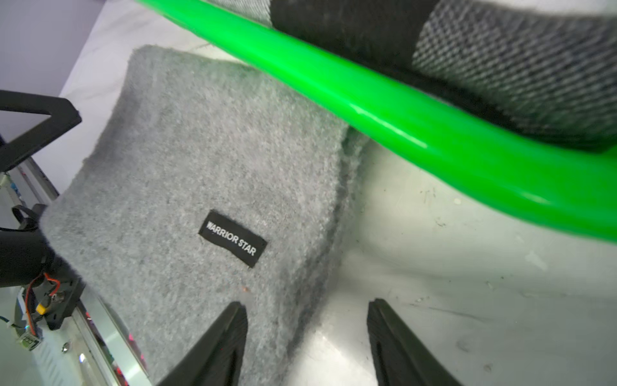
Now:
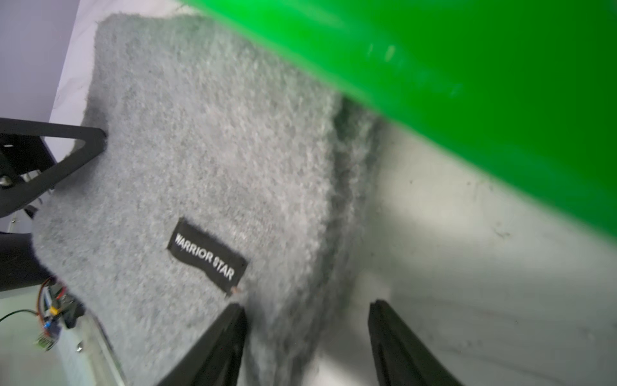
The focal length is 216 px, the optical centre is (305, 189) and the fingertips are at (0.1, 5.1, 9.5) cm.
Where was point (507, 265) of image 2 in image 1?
[444, 244]
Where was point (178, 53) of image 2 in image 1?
[228, 90]
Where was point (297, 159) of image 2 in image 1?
[317, 165]
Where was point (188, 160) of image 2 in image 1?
[221, 166]
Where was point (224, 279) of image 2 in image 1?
[247, 255]
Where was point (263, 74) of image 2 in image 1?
[298, 113]
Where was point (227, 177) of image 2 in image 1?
[254, 179]
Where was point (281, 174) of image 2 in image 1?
[303, 175]
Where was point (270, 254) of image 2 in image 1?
[285, 236]
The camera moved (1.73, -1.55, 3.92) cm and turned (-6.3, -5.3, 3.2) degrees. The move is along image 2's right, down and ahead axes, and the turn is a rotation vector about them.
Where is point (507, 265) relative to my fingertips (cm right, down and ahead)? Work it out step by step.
In image 1: (444, 244)
Lens distortion: small
With the camera's turn undone = (444, 244) rotated by (6.3, 5.3, -3.2) degrees = (473, 213)
Parallax in y = 213 − 265 = -52 px
Pixels from centre = 213 − 189 = 24 px
Depth = (focal length × move down − pixels from centre × move ahead) ÷ parallax = (216 × (-1.55) − 24 × 3.92) ÷ (-52) = (-334.8 − 94.08) ÷ (-52) = -428.88 ÷ (-52) = 8.2 cm
Right of the camera ≈ 7.7 cm
Down from the camera ≈ 2.7 cm
From the fingertips = (right, down, depth) − fingertips = (7.7, 2.7, 8.2) − (0.1, 5.1, 9.5) = (7.6, -2.4, -1.3) cm
Would the fingertips close on that exact spot? no
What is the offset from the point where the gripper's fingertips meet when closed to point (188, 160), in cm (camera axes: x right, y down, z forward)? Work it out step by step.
In image 1: (221, 166)
Lens distortion: small
With the camera's turn undone = (221, 166) rotated by (6.3, 5.3, -3.2) degrees = (240, 147)
Parallax in x = 240 − 188 = 52 px
Pixels from centre = 240 − 305 = -65 px
Depth = (focal length × move right − pixels from centre × move ahead) ÷ parallax = (216 × 1.73 − (-65) × 3.92) ÷ 52 = (373.68 − (-254.8)) ÷ 52 = 628.48 ÷ 52 = 12.1 cm
Right of the camera = (x − centre x) × depth ÷ focal length = (188 − 305) × 12.1 ÷ 216 = -6.6 cm
Down from the camera = (y − centre y) × depth ÷ focal length = (160 − 189) × 12.1 ÷ 216 = -1.6 cm
From the fingertips = (right, down, depth) − fingertips = (-6.6, -1.6, 12.1) − (0.1, 5.1, 9.5) = (-6.7, -6.7, 2.6) cm
Would the fingertips close on that exact spot? no
